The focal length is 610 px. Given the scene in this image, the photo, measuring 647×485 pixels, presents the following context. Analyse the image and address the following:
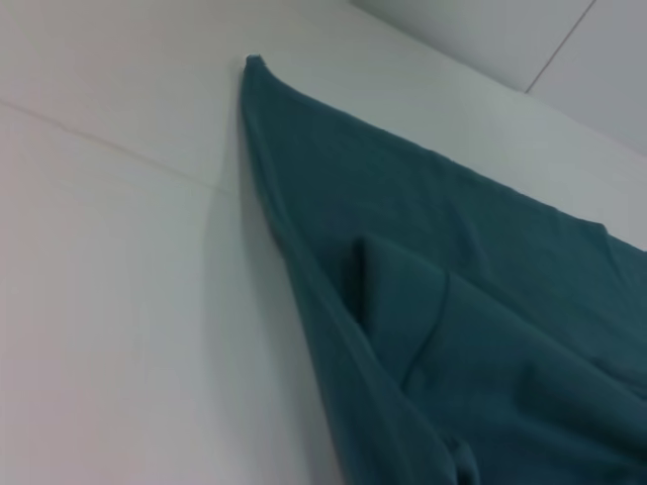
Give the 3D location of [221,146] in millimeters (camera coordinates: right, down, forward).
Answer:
(-61, -64, 393)

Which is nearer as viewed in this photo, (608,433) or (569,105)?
(608,433)

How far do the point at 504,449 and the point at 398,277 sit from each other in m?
0.107

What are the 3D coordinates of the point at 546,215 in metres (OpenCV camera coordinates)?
(0.214, -0.029, 0.578)

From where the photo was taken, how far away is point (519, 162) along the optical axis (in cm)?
67.3

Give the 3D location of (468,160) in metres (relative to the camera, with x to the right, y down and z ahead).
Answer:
(0.146, -0.084, 0.597)

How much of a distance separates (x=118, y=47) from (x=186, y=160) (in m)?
0.120

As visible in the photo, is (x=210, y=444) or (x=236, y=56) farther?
(x=236, y=56)

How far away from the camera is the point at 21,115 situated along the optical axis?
317mm

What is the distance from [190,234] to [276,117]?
0.177 metres

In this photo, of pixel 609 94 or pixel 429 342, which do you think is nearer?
pixel 429 342

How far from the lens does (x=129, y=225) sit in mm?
296

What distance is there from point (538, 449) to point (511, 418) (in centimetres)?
1.9

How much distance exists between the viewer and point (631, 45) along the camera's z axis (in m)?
0.924

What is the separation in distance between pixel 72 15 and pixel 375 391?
1.094 feet

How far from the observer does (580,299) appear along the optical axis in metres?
0.478

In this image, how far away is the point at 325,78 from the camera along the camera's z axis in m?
0.577

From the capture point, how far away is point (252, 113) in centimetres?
44.5

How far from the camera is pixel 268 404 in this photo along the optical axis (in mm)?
255

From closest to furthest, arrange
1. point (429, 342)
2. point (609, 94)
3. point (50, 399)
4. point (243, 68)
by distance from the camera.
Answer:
point (50, 399)
point (429, 342)
point (243, 68)
point (609, 94)

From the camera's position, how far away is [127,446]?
0.687 ft

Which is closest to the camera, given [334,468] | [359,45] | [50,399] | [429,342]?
[50,399]

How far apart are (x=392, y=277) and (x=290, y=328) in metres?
0.084
